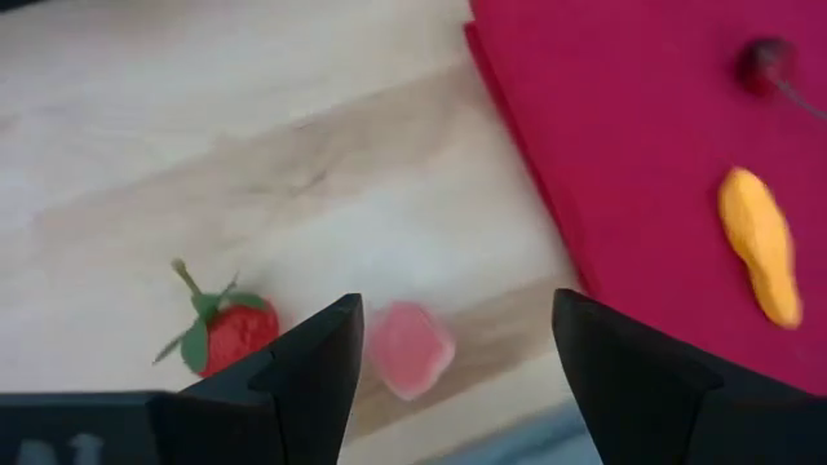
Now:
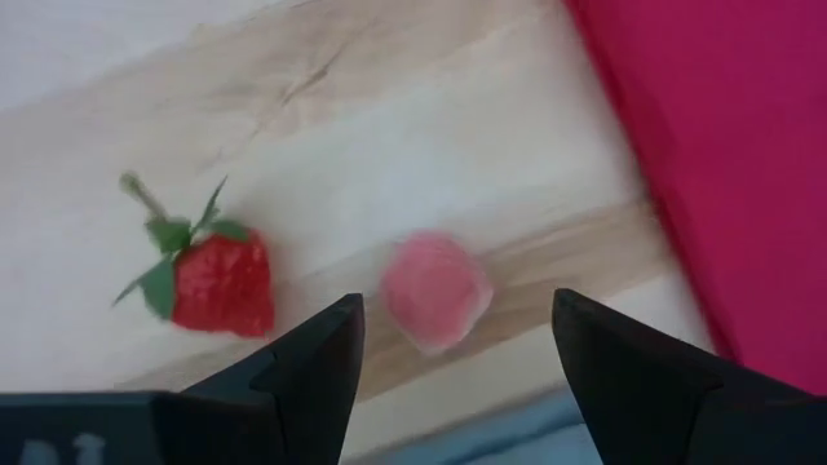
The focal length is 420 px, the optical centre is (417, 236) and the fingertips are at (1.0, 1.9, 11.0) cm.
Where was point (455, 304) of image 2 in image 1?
[425, 358]
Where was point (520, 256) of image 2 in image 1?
[475, 319]
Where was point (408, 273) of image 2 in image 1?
[388, 334]
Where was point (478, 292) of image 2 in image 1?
[443, 349]
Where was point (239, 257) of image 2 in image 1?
[258, 323]
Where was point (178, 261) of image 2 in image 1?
[210, 326]
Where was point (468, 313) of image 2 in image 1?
[436, 366]
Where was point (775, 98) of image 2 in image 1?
[659, 191]
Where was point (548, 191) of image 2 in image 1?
[496, 266]
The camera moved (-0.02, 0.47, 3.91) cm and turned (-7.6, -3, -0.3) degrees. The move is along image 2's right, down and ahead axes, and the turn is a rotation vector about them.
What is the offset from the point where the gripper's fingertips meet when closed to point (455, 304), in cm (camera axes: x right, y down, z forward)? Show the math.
Same point in image 1: (425, 358)
Lens distortion: small
Without the rotation = (425, 358) rotated by (7.6, 3, 0.3) degrees = (446, 300)
Parallax in x = 446 - 455 = -9 px, too small to triangulate
Depth ≈ 12.6 cm
Right of the camera = (x - centre x) * depth / focal length = (455 - 417) * 12.6 / 420 = 1.1 cm
Down from the camera = (y - centre y) * depth / focal length = (304 - 236) * 12.6 / 420 = 2.0 cm
Offset = (right, down, depth) - fingertips = (1.1, 2.0, 12.6) - (1.0, 1.9, 11.0) = (0.1, 0.1, 1.6) cm
Would closing now pinch that exact spot? no
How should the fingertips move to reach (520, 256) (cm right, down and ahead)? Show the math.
Same point in image 1: (475, 319)
Lens distortion: small
Without the rotation = (475, 319) rotated by (7.6, 3, 0.3) degrees = (496, 263)
Parallax in x = 496 - 520 = -24 px
Pixels from centre = 496 - 417 = 79 px
Depth = (focal length * move right - pixels from centre * move ahead) / parallax = (420 * (-0.02) - 79 * 3.91) / (-24) = (-8.4 - 308.89) / (-24) = -317.29 / (-24) = 13.2 cm
Right of the camera = (x - centre x) * depth / focal length = (520 - 417) * 13.2 / 420 = 3.2 cm
Down from the camera = (y - centre y) * depth / focal length = (256 - 236) * 13.2 / 420 = 0.6 cm
Offset = (right, down, depth) - fingertips = (3.2, 0.6, 13.2) - (1.0, 1.9, 11.0) = (2.2, -1.3, 2.2) cm
Would closing now pinch that exact spot? no
